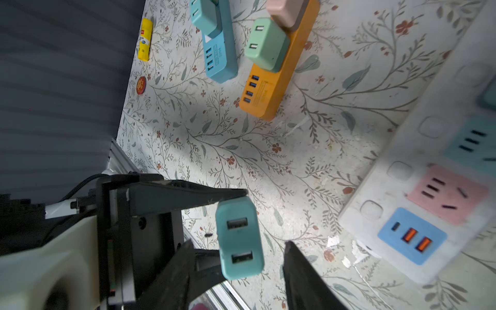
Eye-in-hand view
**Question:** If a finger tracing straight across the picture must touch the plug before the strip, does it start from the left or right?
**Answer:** left

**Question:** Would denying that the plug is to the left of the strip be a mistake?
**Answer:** yes

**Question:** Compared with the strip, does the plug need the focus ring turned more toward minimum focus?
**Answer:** yes

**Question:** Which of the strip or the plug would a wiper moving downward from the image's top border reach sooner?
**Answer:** the strip

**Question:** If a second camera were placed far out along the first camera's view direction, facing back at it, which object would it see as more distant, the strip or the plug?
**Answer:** the plug

